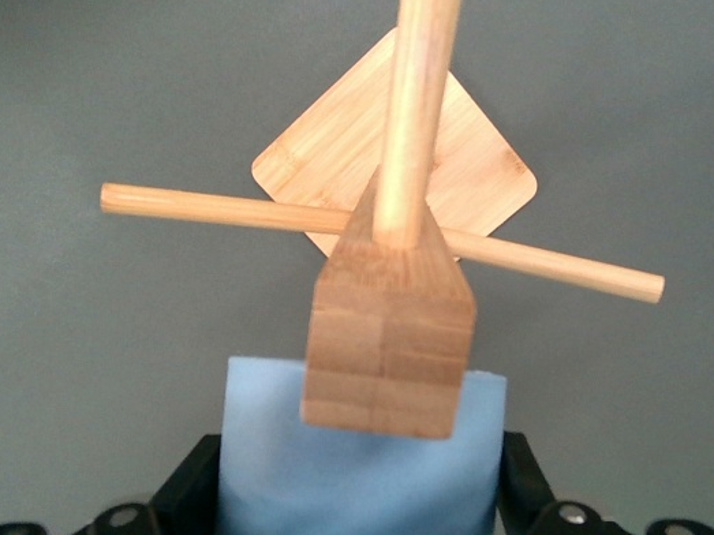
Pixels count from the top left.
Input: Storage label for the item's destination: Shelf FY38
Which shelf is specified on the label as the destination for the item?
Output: The label specifies shelf FY38.
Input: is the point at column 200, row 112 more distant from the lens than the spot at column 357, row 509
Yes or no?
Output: yes
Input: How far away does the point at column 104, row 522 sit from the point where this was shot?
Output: about 11cm
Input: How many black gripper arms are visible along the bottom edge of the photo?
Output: There are two black gripper arms visible, one on each side.
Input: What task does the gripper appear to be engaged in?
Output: The gripper appears to be holding or reaching for a light blue object near several pieces arranged on a grey surface.
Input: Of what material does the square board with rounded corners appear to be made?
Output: Wood, possibly bamboo
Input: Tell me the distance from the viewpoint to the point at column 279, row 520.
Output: about 12cm
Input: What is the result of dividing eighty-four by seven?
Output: Eighty-four divided by seven equals twelve.
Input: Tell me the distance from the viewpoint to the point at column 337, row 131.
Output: about 40cm
